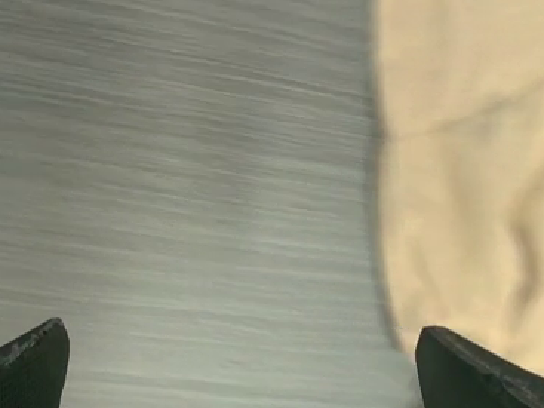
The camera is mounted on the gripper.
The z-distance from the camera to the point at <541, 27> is 390 mm.
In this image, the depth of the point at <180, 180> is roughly 350 mm.
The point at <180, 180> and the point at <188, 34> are 83 mm apart.
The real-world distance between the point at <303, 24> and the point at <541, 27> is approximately 159 mm.
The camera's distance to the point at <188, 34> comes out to 345 mm.
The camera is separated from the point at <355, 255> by 376 mm.
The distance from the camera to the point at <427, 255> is 386 mm.
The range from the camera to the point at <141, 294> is 349 mm.
